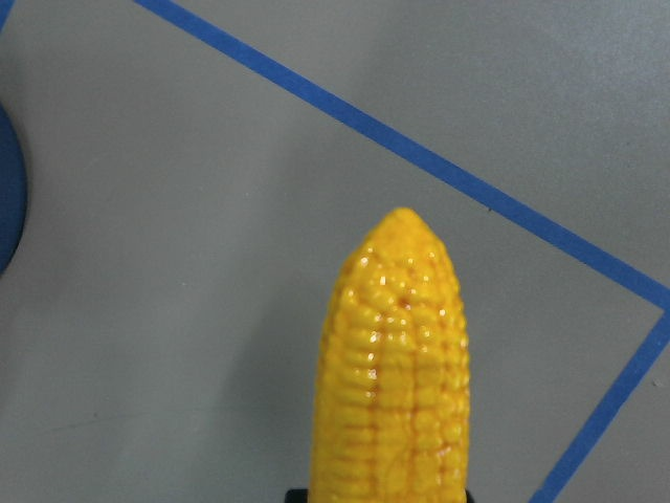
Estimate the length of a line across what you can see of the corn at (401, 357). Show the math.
Actual size ≈ 3.9 cm
Opposite edges: (320, 353), (468, 361)
Size in the image = sqrt((468 - 320)^2 + (361 - 353)^2) = 148 px
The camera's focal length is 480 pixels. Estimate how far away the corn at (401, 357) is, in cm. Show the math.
Distance from the camera = focal length * actual size / size in the image = 480 * 3.9 / 148 = 12.6 cm
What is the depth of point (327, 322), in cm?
13.3
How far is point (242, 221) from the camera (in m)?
0.27
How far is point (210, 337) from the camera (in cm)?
27.3
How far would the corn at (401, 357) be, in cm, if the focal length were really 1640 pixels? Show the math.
Distance from the camera = focal length * actual size / size in the image = 1640 * 3.9 / 148 = 43.2 cm
